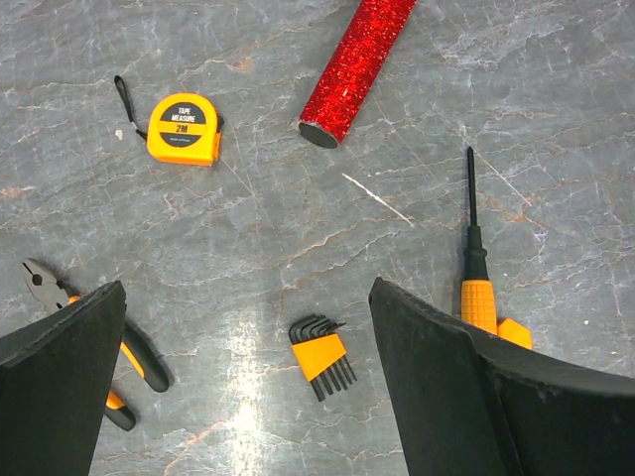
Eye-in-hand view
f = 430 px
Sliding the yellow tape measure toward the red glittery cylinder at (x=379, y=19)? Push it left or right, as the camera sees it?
Right
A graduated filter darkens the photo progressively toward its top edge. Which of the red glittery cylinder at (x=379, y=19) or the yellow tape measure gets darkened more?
The red glittery cylinder
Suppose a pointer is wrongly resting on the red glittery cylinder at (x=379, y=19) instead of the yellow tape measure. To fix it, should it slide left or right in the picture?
Left
